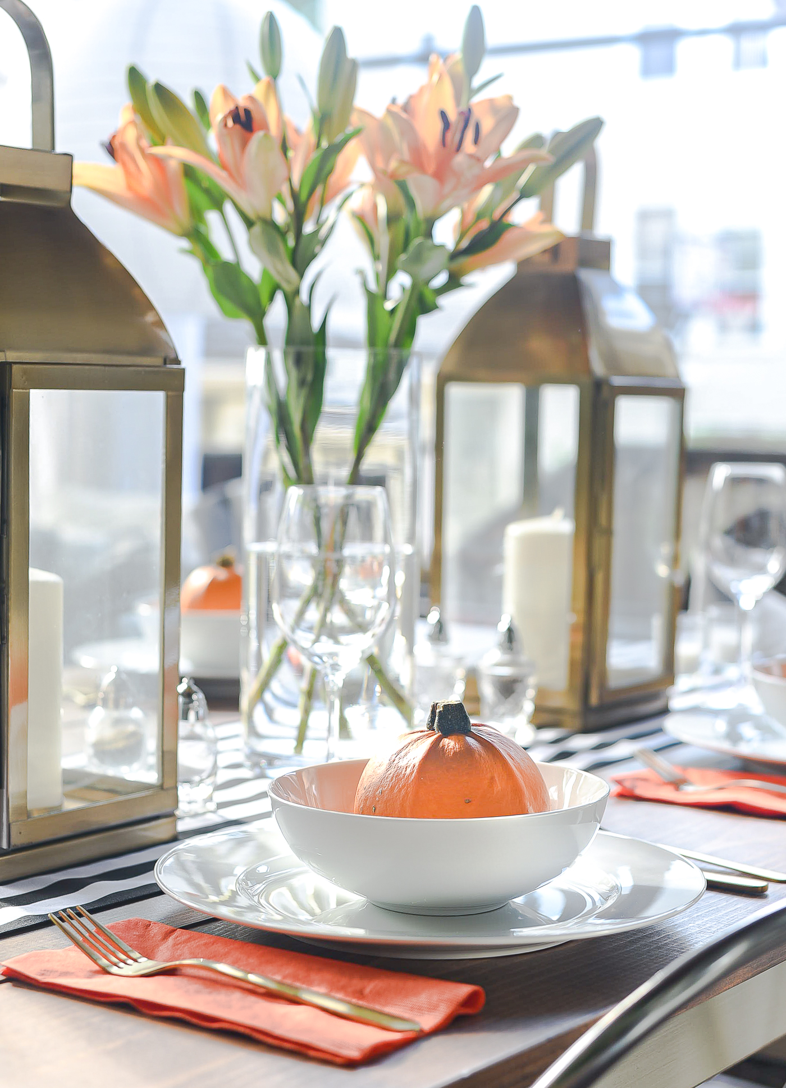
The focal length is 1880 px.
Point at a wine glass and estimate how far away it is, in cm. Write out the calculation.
Position in the image: (334, 580)
Endpoints: (330, 758), (337, 487)
Size in pixels = √((337 - 330)² + (758 - 487)²) = 271 px
True size ≈ 16.3 cm
Distance = focal length · true size / size in pixels = 1880 · 16.3 / 271 = 113.1 cm
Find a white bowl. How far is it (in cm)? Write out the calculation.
Position in the image: (433, 844)
Endpoints: (283, 835), (584, 848)
Size in pixels = √((584 - 283)² + (848 - 835)²) = 301 px
True size ≈ 14.2 cm
Distance = focal length · true size / size in pixels = 1880 · 14.2 / 301 = 88.7 cm
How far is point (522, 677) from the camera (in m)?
1.404
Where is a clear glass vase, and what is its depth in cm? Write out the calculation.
Position in the image: (260, 560)
Endpoints: (312, 762), (342, 351)
Size in pixels = √((342 - 312)² + (762 - 351)²) = 412 px
True size ≈ 28.2 cm
Distance = focal length · true size / size in pixels = 1880 · 28.2 / 412 = 128.7 cm
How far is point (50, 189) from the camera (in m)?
1.057
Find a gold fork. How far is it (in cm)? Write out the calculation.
Position in the image: (144, 965)
Endpoints: (49, 916), (421, 1031)
Size in pixels = √((421 - 49)² + (1031 - 916)²) = 389 px
True size ≈ 18.3 cm
Distance = focal length · true size / size in pixels = 1880 · 18.3 / 389 = 88.4 cm
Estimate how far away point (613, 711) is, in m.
1.509
